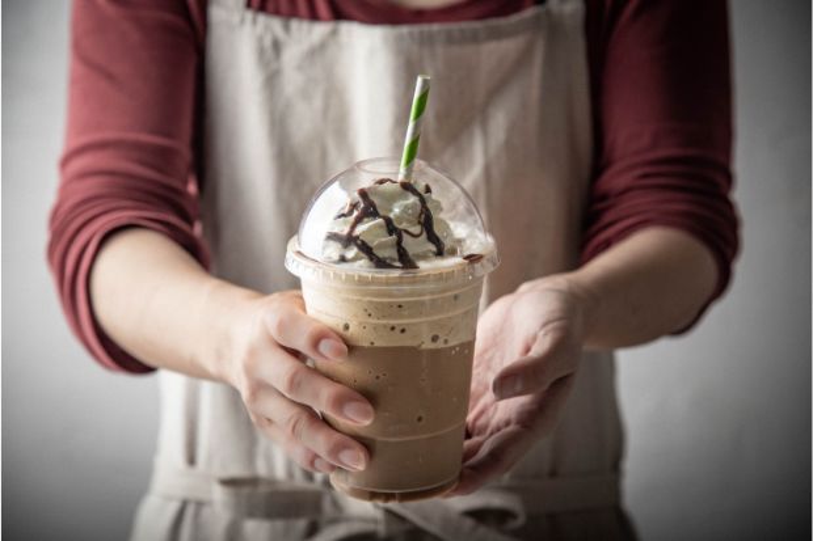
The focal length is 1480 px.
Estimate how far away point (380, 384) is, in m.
0.696
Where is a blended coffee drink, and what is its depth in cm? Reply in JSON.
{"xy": [399, 316], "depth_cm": 68.3}
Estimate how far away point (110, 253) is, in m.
0.811
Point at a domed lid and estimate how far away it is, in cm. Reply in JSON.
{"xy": [394, 222], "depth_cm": 68.8}
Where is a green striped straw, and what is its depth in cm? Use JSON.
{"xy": [415, 127], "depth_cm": 68.0}
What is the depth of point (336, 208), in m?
0.706
